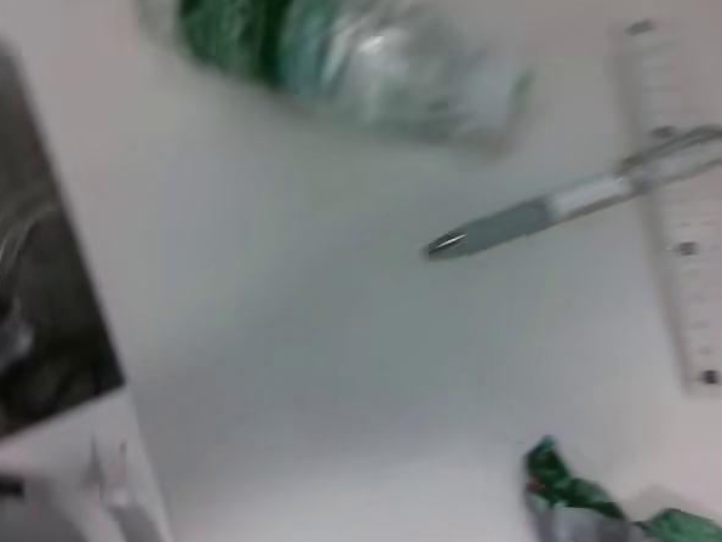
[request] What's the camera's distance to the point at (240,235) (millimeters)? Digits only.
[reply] 341
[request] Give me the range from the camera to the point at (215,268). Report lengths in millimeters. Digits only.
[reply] 336
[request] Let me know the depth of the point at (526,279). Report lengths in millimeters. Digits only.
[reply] 307
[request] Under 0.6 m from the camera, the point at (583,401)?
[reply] yep
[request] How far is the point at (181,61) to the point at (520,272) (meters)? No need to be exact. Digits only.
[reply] 0.21
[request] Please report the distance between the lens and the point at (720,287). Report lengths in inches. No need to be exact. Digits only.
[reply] 11
